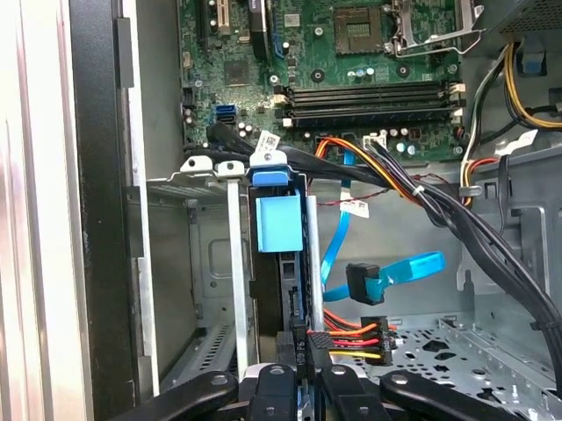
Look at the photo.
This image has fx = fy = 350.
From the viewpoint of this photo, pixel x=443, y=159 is 12.0 inches away.
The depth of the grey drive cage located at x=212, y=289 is 12.6 inches.
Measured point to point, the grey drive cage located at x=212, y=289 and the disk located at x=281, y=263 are 6.7 inches apart.
